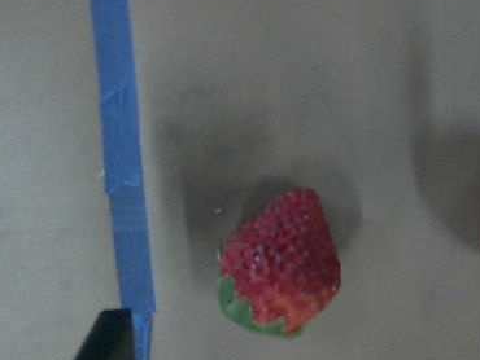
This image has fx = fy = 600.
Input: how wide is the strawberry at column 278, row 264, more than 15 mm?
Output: Yes.
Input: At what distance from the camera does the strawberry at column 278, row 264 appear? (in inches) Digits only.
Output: 6.0
